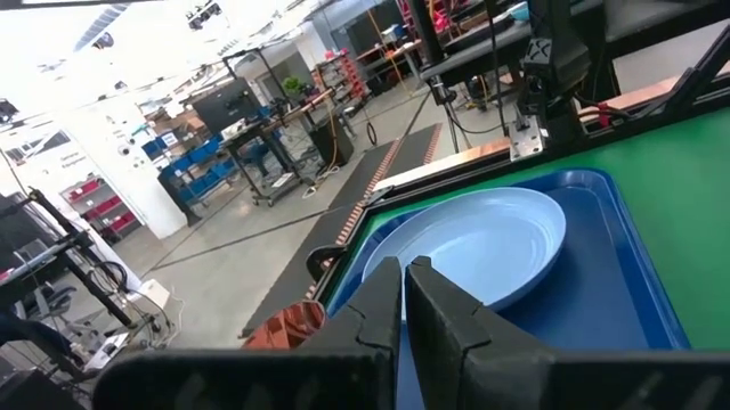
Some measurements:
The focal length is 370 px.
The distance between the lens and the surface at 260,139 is 465 centimeters.
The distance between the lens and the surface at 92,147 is 475 centimeters.
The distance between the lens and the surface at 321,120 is 477 centimeters.
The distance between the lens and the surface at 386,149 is 417 centimeters.
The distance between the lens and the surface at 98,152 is 478 centimeters.
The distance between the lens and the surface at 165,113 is 522 centimeters.
